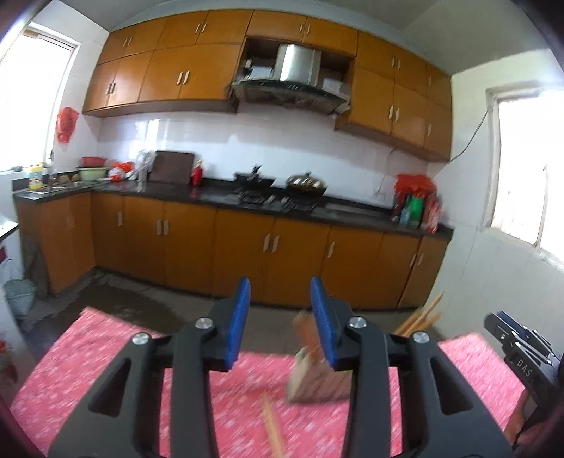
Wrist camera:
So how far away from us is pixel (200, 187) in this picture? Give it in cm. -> about 168.6cm
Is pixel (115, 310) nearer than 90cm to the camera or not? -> no
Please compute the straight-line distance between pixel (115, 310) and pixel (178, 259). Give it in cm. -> about 62.6cm
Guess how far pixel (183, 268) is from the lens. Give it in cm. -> about 143.9cm
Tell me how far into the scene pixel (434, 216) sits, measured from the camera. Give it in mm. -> about 1527mm
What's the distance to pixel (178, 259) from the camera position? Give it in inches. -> about 55.9in
